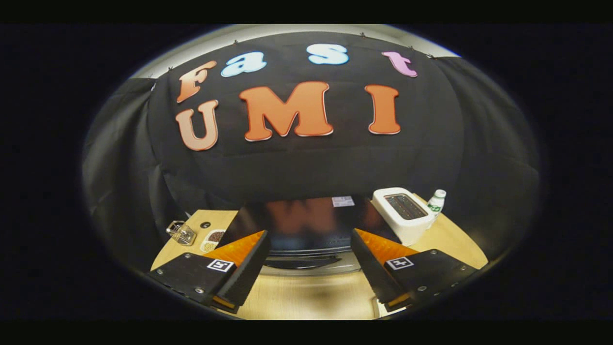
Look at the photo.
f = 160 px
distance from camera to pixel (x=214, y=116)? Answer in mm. about 566 millimetres
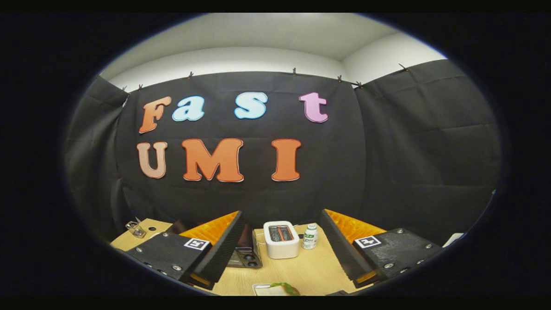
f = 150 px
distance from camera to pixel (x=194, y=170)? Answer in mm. about 747 millimetres
